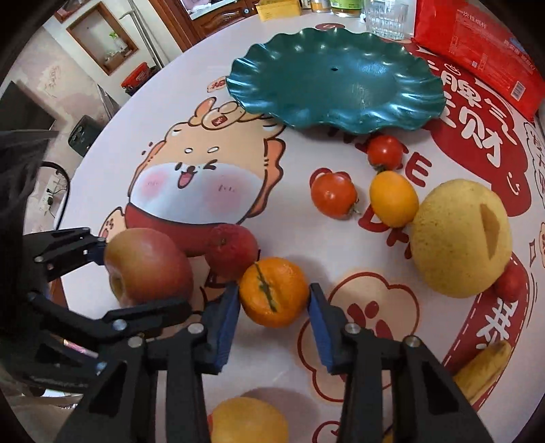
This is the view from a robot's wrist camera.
(1) How much is the width of the tangerine at pixel <273, 288> in cm?
Solution: 3.8 centimeters
(2) Give an estimate of the distance between the teal scalloped plate at pixel <358, 83> and the tangerine at pixel <273, 288>. (Unit: cm)
Solution: 21.0 centimeters
(3) Of the two, the teal scalloped plate and the tangerine at pixel <273, 288>, which one is farther back?
Solution: the teal scalloped plate
